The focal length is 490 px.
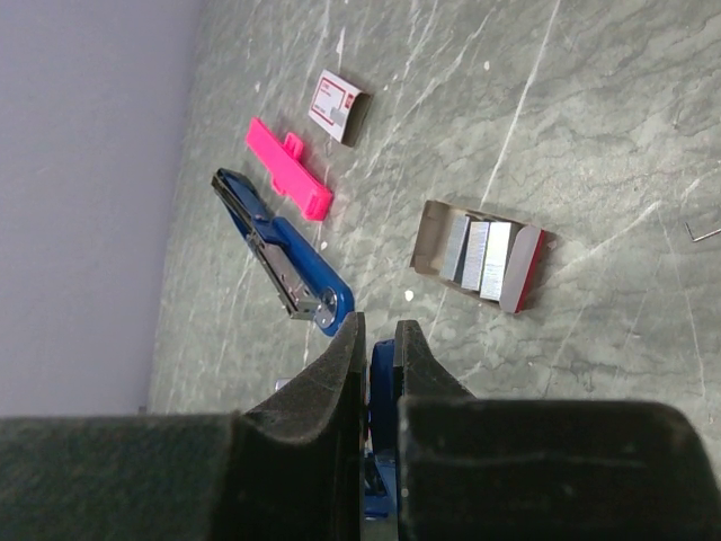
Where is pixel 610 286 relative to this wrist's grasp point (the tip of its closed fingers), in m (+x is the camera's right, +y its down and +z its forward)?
(0.087, -0.012, 0.030)

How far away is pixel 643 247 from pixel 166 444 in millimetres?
181

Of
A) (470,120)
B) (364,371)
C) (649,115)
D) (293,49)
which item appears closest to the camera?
(364,371)

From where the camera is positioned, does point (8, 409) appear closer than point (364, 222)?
No

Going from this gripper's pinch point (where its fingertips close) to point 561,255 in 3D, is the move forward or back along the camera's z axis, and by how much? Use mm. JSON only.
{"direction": "forward", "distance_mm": 50}

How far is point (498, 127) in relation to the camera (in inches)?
9.36

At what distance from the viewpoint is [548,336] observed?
0.657 ft

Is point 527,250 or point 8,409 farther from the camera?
point 8,409

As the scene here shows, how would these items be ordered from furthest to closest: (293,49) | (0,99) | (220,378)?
(0,99) → (220,378) → (293,49)

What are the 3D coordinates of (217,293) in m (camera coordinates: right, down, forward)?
(-0.159, 0.026, 0.569)

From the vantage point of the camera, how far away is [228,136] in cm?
60.9

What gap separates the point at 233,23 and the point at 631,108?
0.60 metres

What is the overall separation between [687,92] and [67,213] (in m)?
0.81

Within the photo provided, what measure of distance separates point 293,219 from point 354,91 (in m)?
0.13

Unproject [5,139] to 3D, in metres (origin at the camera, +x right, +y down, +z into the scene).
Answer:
(-0.487, -0.181, 0.718)

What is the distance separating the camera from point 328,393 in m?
0.09

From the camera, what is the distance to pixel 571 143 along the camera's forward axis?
0.659 feet

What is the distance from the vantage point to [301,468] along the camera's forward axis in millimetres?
49

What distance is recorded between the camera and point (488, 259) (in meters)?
0.22

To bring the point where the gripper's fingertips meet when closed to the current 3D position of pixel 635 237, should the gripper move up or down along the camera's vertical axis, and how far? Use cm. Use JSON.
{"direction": "up", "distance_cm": 3.0}

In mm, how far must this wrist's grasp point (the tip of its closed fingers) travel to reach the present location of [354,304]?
180

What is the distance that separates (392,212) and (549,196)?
0.12 m

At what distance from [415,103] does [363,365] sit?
0.23 m

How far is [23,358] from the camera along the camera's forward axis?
2.391 ft

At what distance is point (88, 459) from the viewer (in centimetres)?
3.4

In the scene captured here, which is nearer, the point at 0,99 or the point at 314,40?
the point at 314,40

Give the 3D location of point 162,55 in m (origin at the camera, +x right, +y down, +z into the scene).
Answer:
(-0.320, -0.350, 0.826)
